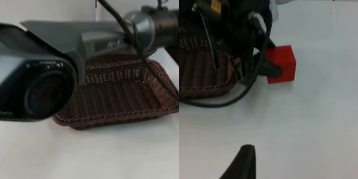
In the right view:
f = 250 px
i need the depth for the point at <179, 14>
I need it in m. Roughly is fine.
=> About 0.29 meters.
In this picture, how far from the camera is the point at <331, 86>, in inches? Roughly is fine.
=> 20 inches, roughly.
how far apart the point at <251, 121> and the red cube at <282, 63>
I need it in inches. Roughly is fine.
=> About 5 inches, straight-line.
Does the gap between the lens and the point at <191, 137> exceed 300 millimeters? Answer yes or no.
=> yes
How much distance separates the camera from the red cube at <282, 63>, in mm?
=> I'd estimate 422 millimeters.
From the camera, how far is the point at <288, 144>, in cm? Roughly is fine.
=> 42 centimeters.
